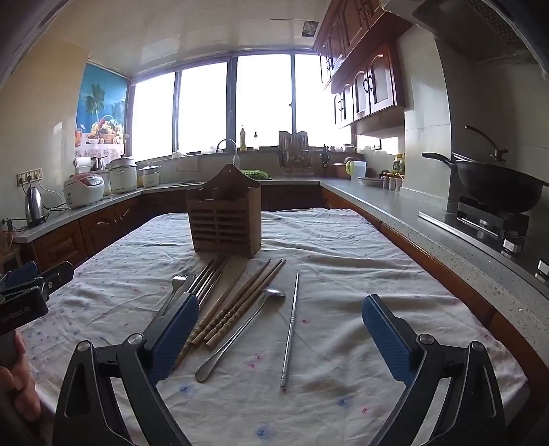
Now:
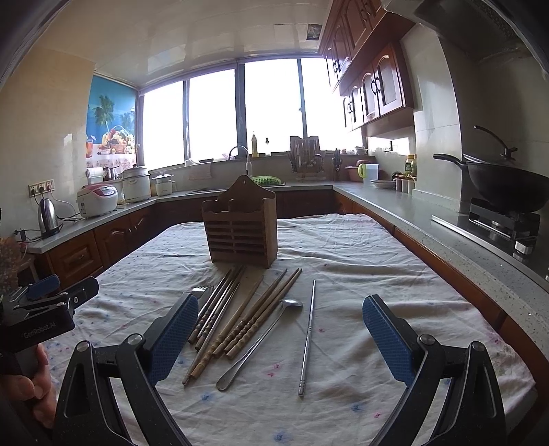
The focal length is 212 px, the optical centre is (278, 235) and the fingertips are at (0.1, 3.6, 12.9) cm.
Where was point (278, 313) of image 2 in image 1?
[260, 303]
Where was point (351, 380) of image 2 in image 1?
[336, 373]
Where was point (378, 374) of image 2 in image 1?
[364, 367]
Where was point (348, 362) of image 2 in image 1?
[333, 354]
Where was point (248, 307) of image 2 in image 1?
[230, 296]
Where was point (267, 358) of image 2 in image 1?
[248, 348]
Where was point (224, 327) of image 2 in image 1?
[205, 316]
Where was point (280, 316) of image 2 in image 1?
[262, 306]
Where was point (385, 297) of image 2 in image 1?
[372, 289]
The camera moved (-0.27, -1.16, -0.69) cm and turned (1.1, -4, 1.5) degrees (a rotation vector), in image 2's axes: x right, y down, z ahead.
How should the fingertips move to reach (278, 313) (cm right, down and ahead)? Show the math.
Same point in image 1: (260, 303)
Lens distortion: small
Corrected for the turn = (260, 303) rotated by (-1.1, 4, -1.5) degrees = (277, 308)
Disparity in y = 308 − 313 = -5 px, too small to triangulate
Depth ≈ 28.4 cm
Right of the camera ≈ 0.0 cm
Down from the camera ≈ 11.0 cm
From the fingertips = (right, down, depth) − fingertips = (0.0, 11.0, 28.4) − (0.1, 3.6, 12.9) = (-0.1, 7.4, 15.5) cm
Between the fingers? no
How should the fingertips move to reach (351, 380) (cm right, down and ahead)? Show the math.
Same point in image 1: (336, 373)
Lens distortion: too large to triangulate
Depth ≈ 16.4 cm
Right of the camera ≈ 7.2 cm
Down from the camera ≈ 14.3 cm
From the fingertips = (right, down, depth) − fingertips = (7.2, 14.3, 16.4) − (0.1, 3.6, 12.9) = (7.1, 10.7, 3.5) cm
Between the fingers? no
